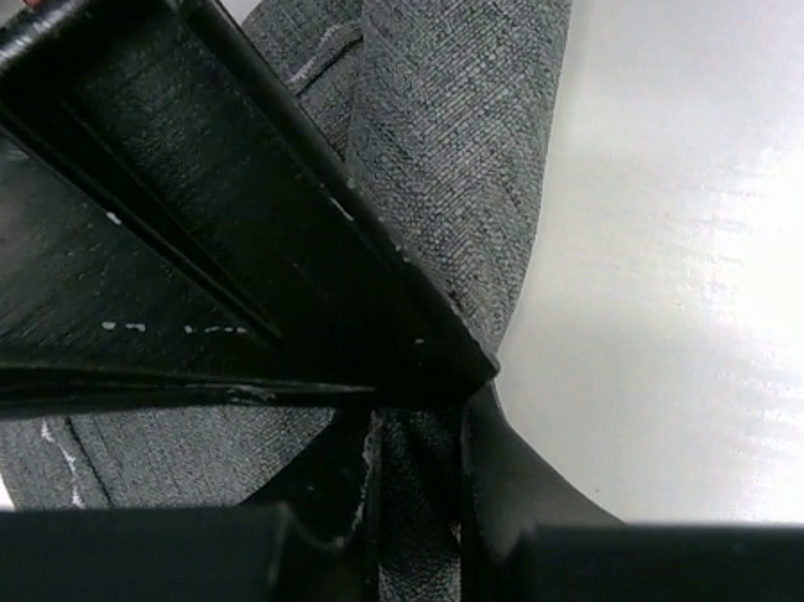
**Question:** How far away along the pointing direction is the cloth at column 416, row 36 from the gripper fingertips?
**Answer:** 45 mm

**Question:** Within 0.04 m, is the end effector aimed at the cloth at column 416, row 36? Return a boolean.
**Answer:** False

